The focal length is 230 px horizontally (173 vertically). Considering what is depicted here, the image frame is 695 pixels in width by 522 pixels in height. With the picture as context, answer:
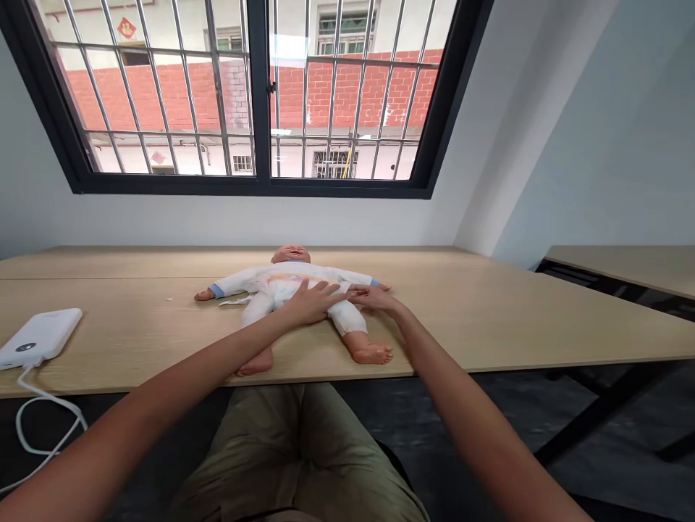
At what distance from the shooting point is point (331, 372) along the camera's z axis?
0.35 meters

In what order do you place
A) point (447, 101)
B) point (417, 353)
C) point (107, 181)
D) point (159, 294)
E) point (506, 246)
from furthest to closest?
point (506, 246) → point (447, 101) → point (107, 181) → point (159, 294) → point (417, 353)

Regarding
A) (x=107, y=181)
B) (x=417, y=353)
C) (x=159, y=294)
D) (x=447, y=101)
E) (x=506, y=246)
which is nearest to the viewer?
(x=417, y=353)

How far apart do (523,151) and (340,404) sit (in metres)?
1.17

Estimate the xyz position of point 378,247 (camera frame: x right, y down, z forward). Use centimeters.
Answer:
(15.7, -9.2, 127.7)

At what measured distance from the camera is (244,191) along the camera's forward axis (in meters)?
0.85

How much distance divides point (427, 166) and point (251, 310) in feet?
3.35

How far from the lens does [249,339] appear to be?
0.960 ft

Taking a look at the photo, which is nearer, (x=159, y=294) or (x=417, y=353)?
(x=417, y=353)

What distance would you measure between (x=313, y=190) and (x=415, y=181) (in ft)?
1.44

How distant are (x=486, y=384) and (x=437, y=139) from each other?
1.42 metres

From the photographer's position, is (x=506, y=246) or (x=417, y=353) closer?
(x=417, y=353)

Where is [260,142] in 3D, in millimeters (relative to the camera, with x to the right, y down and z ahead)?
(-314, -570, 778)

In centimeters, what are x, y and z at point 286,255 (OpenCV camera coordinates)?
(-16.9, -1.8, 60.9)

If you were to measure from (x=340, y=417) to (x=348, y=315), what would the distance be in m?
0.25

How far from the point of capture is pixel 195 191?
2.601 ft

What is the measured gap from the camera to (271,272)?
510 mm

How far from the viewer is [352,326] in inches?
15.72

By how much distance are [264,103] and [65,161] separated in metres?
0.75

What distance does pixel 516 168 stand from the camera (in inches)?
37.97

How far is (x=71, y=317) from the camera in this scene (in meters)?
0.34

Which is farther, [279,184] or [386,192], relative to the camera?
[386,192]

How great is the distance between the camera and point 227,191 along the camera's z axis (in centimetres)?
82.5
